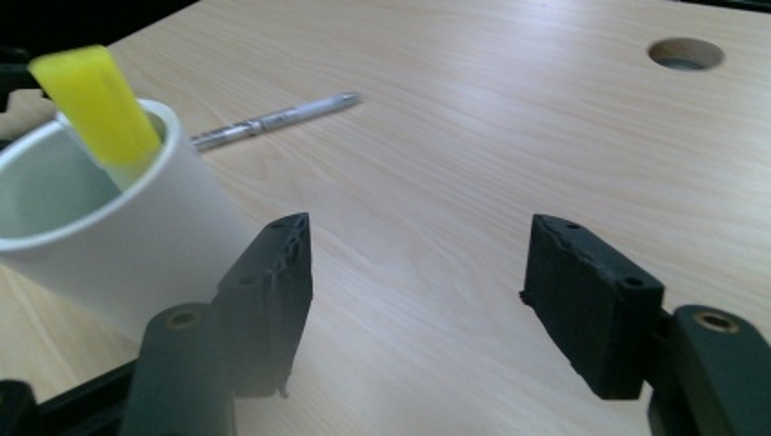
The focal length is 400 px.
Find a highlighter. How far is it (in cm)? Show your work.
Position in the image: (79, 75)
Opposite edges: (73, 129), (130, 89)
Apparent size = sqrt((130 - 73)^2 + (129 - 89)^2) = 70 px
Real size: about 2.5 cm
Distance = focal length * real size / apparent size = 400 * 2.5 / 70 = 14.3 cm
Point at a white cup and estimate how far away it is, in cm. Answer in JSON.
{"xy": [131, 249], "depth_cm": 14.8}
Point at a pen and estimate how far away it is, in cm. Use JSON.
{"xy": [299, 113], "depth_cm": 31.1}
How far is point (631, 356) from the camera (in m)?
0.070
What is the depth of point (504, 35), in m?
0.360
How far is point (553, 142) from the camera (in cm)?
26.1
